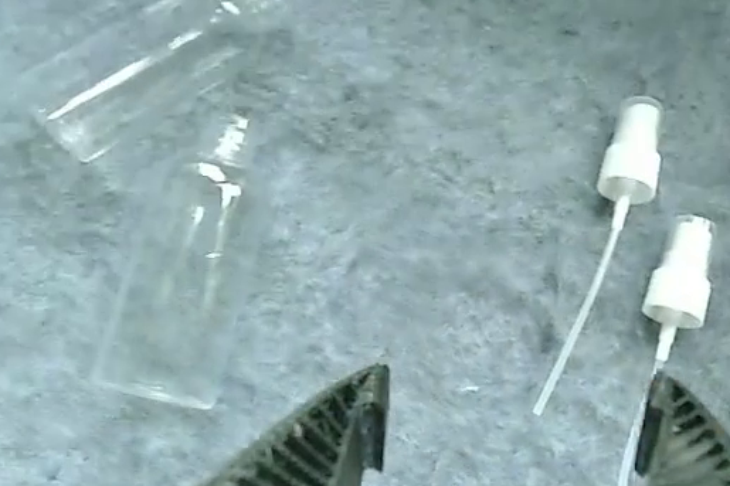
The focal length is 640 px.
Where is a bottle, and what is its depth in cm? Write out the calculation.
Pixel: (169, 330)
Edge pixels: (150, 397), (229, 113)
Size in the image = √((229 − 150)² + (397 − 113)²) = 295 px
Physical size ≈ 12.0 cm
Distance = focal length × physical size ÷ size in the image = 640 × 12.0 ÷ 295 = 26.0 cm
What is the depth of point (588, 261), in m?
0.26
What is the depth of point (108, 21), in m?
0.28
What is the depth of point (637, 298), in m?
0.26
